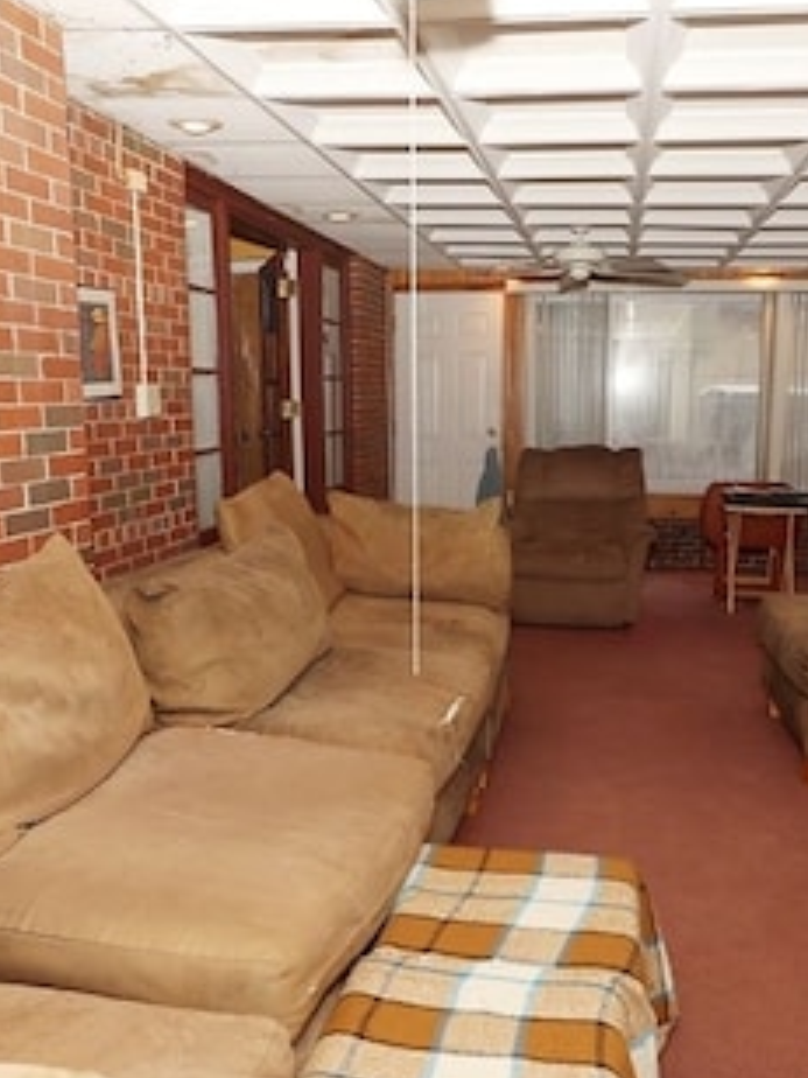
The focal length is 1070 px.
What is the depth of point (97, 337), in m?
3.426
